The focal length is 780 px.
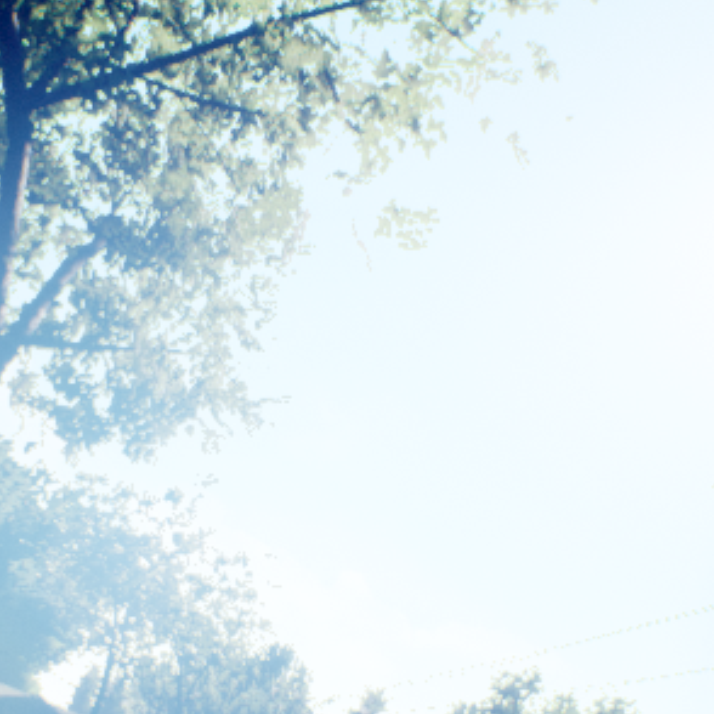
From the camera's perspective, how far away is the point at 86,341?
1518 cm

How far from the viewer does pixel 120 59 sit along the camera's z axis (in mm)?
12358

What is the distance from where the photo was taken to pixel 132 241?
60.9 ft

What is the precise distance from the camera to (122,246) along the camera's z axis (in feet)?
65.2

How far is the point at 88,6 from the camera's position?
13.3m

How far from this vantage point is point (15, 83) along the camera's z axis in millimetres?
14138

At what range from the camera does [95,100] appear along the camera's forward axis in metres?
13.4

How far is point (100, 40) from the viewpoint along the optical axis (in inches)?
471

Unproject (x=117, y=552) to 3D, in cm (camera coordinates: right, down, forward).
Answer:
(-1763, 1440, 5342)

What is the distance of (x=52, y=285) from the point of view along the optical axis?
15.3m
